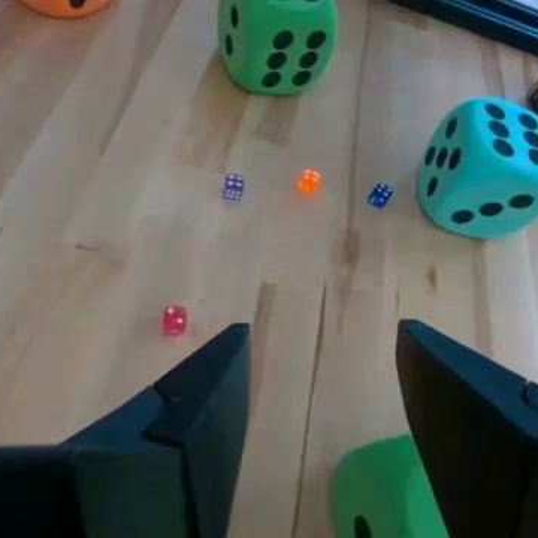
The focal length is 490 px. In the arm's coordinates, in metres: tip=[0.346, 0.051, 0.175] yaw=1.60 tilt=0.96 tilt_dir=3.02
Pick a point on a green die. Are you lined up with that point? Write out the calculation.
Green die: pixel (393, 490)
Spot straight below the gripper: (232, 485)
Error right in the image: about 0.063 m
Error up in the image: about -0.010 m
Image right, in the arm's axes = (cos(yaw), sin(yaw)) = (cos(1.60), sin(1.60)) = (-0.029, 1.000)
Image up, in the arm's axes = (-sin(yaw), cos(yaw)) = (-1.000, -0.029)
Move = error right * image right + error up * image up = 0.063 * (-0.029, 1.000) + (-0.010) * (-1.000, -0.029) = (0.008, 0.063) m
Goal = tip + move = (0.346, 0.051) + (0.008, 0.063) = (0.354, 0.114) m
Length of the move = sqrt(0.008^2 + 0.063^2) = 0.064 m
Lined up (within 0.02 m)? 0.064 >= 0.02, so no
